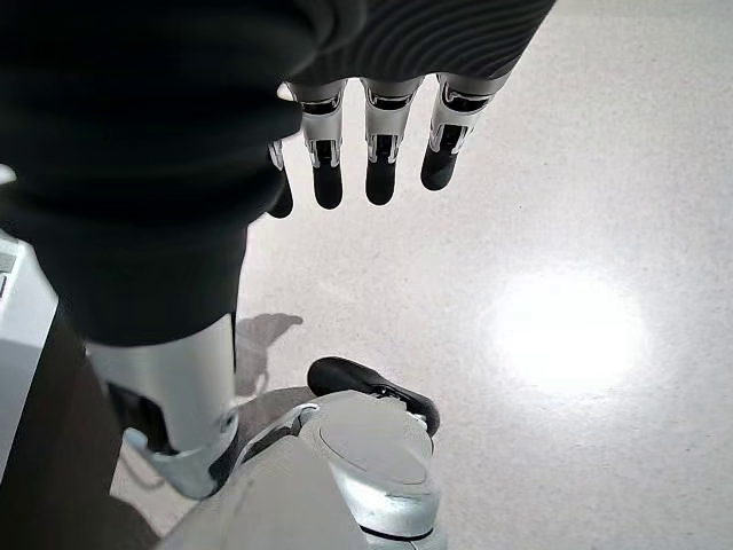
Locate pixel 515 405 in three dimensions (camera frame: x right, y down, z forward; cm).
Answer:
(21.4, 17.4, 48.8)

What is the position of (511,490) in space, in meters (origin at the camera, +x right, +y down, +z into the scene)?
(0.197, 0.276, 0.461)

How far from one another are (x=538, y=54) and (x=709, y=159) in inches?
12.21

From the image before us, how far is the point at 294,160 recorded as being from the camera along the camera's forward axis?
66.2 centimetres

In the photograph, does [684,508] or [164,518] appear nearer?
[684,508]

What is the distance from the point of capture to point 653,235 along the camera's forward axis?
0.503 m

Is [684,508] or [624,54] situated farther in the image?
[624,54]

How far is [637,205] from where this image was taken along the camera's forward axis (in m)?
0.518

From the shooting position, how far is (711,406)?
1.422 feet

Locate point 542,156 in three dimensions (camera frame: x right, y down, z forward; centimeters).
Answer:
(29.2, -19.7, 56.6)

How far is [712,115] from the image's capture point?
1.731ft

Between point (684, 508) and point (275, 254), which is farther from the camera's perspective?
point (275, 254)

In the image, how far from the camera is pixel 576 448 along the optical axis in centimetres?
45.6

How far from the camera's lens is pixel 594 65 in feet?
1.915

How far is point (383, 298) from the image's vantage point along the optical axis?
1.859 ft

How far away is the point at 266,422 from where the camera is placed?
0.560 m

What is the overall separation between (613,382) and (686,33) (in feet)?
1.908

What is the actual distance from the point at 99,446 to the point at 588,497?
2.478 feet

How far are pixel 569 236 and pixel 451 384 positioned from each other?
28.2 centimetres

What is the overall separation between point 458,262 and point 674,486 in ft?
1.241

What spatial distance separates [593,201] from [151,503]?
0.846m
